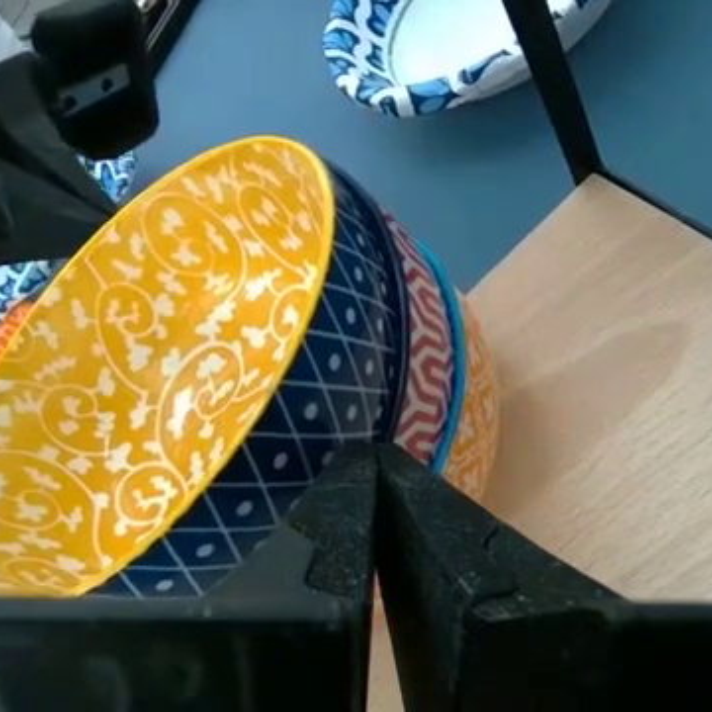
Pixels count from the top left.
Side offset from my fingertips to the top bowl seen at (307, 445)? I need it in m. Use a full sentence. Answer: The side-to-side move that centers the gripper on the top bowl seen at (307, 445) is 0.012 m to the left.
